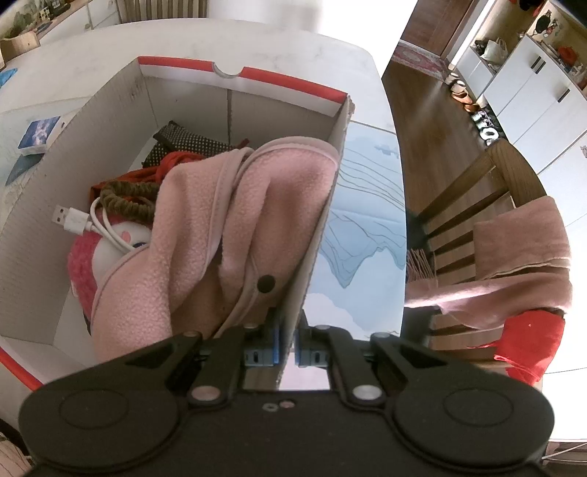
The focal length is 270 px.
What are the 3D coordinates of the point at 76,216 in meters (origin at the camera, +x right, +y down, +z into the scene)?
(-0.132, -0.022, 0.133)

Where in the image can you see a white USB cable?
(77,220)

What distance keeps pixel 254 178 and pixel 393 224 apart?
19.7cm

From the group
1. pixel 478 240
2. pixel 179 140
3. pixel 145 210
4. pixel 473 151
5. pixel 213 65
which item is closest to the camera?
pixel 145 210

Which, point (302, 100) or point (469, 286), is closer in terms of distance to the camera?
point (302, 100)

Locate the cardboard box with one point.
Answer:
(316, 235)

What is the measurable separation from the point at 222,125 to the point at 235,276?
0.589ft

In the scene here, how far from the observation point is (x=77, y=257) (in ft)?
0.47

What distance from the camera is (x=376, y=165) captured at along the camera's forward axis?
31.0 cm

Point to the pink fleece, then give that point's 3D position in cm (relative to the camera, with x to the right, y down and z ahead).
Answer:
(228,206), at (-3.2, -2.5, 14.4)

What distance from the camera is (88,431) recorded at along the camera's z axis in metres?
0.04

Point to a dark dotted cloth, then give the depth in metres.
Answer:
(187,141), 0.228 metres

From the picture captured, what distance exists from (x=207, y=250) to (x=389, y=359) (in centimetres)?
10.7

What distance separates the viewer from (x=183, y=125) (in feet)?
0.87

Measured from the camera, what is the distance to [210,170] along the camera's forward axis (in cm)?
14.6

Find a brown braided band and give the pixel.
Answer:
[128, 200]

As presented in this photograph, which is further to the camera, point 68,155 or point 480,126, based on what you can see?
point 480,126

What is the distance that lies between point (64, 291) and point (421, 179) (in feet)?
4.99

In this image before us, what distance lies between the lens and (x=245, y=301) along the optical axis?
6.21 inches

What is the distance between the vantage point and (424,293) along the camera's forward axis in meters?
0.52

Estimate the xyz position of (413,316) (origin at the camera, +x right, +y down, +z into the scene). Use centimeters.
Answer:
(29.6, 15.3, 58.3)

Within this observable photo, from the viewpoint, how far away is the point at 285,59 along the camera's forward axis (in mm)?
373
